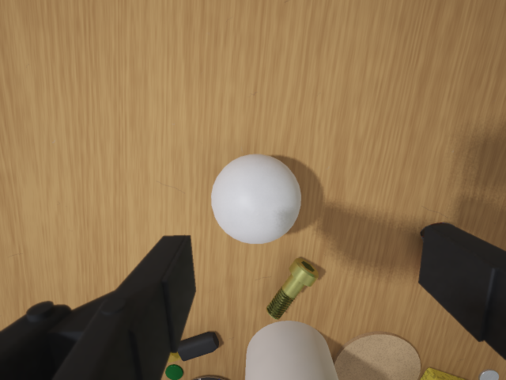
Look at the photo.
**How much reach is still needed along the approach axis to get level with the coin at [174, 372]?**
14 cm

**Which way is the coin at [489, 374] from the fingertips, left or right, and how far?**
Right: 22 cm

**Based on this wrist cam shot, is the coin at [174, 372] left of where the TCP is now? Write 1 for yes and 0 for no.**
1

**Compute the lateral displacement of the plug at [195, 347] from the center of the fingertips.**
Left: 7 cm

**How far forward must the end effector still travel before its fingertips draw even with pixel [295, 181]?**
10 cm

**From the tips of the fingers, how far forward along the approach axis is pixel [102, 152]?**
15 cm

